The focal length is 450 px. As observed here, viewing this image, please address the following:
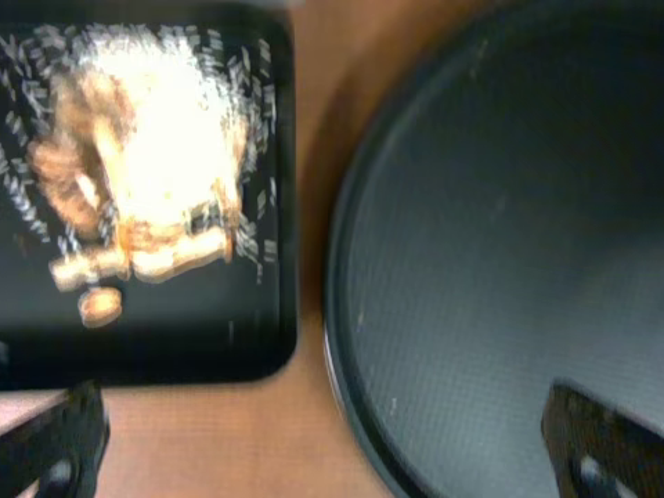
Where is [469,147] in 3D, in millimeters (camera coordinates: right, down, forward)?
(78, -58, 257)

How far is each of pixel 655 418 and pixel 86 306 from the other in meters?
0.34

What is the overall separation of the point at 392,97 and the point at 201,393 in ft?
0.63

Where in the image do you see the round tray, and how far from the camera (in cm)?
[549, 208], 26.3 cm

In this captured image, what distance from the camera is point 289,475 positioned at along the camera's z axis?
257mm

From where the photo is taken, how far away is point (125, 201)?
223 millimetres

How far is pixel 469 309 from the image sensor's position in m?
0.26

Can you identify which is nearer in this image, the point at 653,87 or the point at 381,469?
the point at 381,469

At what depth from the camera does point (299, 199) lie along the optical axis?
0.25 m

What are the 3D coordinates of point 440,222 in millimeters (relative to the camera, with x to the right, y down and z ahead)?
(62, -15, 257)

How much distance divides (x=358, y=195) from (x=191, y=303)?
108 mm

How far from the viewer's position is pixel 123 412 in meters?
0.24

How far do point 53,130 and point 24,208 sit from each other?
4.3 centimetres

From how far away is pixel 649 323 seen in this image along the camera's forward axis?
0.27 metres

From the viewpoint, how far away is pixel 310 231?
252 millimetres

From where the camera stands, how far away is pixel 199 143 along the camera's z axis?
9.17 inches

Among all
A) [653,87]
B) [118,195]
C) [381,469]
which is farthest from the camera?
[653,87]

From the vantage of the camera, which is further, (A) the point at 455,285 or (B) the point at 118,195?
(A) the point at 455,285
